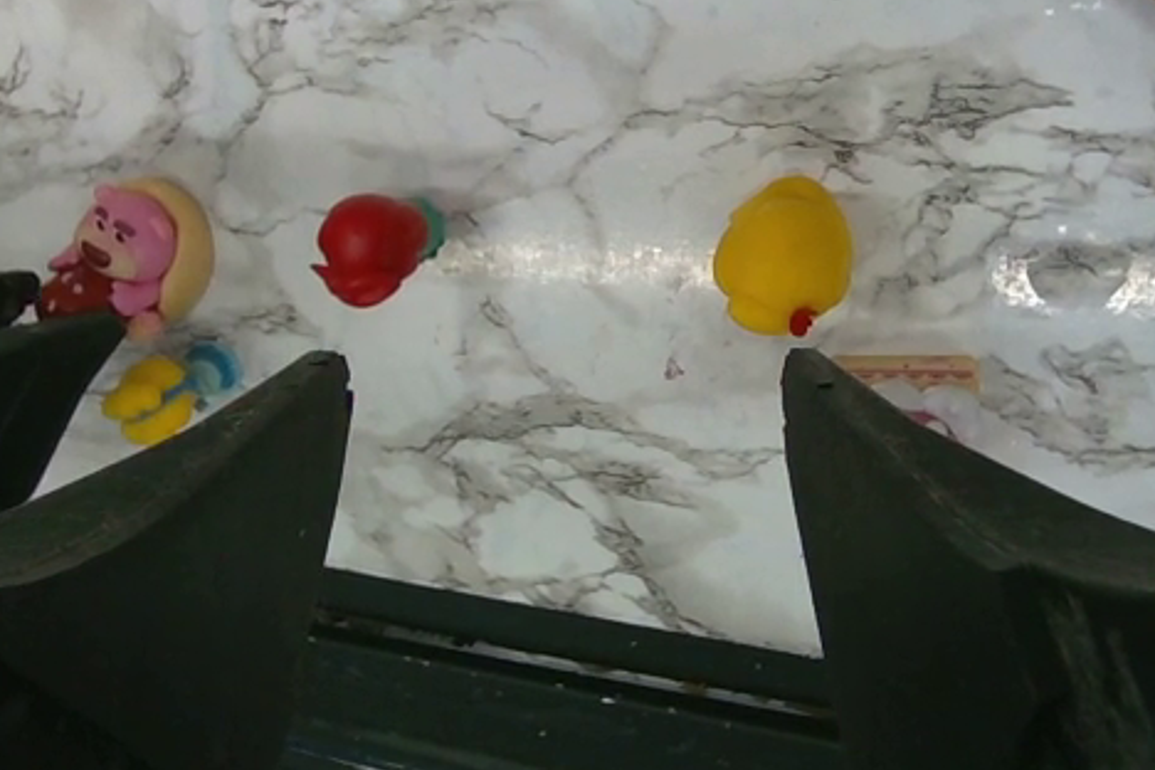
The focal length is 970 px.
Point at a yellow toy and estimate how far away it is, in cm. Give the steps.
Position in the image: (783, 255)
Endpoints: (736, 211), (832, 306)
Size in the image = √((832 - 736)² + (306 - 211)²) = 135 px
Physical size ≈ 3.9 cm
Depth = focal length · physical size / size in the image = 970 · 3.9 / 135 = 28.0 cm
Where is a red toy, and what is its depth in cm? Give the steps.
Position in the image: (378, 238)
Endpoints: (327, 284), (417, 199)
Size in the image = √((417 - 327)² + (284 - 199)²) = 124 px
Physical size ≈ 4.1 cm
Depth = focal length · physical size / size in the image = 970 · 4.1 / 124 = 32.1 cm
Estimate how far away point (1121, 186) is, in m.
0.29
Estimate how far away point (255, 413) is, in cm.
11.4
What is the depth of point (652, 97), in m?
0.32
